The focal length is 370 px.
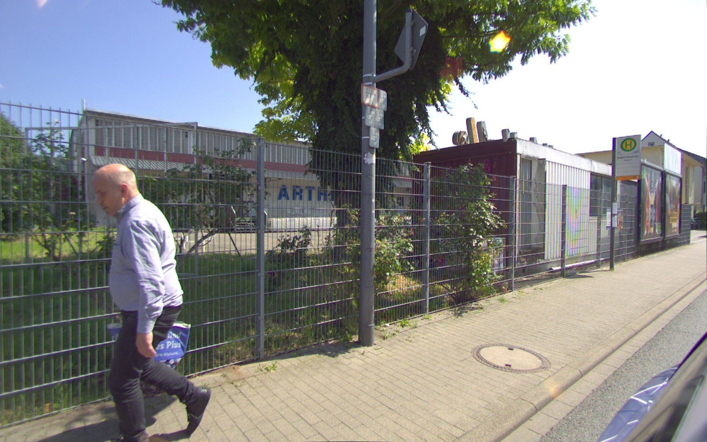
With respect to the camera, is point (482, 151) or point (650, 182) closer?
point (482, 151)

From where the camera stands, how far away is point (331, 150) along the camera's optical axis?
3974mm

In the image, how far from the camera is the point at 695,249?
15.7 meters

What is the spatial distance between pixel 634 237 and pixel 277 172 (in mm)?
26383

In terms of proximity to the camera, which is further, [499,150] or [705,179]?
[705,179]

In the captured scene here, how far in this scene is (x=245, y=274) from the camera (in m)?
7.70

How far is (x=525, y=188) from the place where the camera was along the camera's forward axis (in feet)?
27.7

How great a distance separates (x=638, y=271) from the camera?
30.7 ft

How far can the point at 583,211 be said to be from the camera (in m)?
10.3

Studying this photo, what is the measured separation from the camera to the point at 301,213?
374 cm

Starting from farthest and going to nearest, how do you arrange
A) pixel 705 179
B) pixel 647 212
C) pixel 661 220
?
pixel 705 179 > pixel 661 220 > pixel 647 212

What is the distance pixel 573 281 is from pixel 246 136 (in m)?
7.47

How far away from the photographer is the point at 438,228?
5.41m

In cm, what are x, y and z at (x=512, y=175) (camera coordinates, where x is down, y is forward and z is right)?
(-87, 805, 359)

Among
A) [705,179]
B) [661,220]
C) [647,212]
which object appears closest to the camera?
[647,212]

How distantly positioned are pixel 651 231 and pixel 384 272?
11490 millimetres

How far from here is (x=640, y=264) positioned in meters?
10.5

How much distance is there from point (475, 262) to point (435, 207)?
1.11 m

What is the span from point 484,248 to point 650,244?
11.2m

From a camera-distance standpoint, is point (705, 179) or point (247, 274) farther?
point (705, 179)

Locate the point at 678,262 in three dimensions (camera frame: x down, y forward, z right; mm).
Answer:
(1379, 11488, 10349)

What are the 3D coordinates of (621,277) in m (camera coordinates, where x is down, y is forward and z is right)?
(1.33, 8.35, 6.23)

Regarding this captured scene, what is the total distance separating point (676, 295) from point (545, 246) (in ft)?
7.88
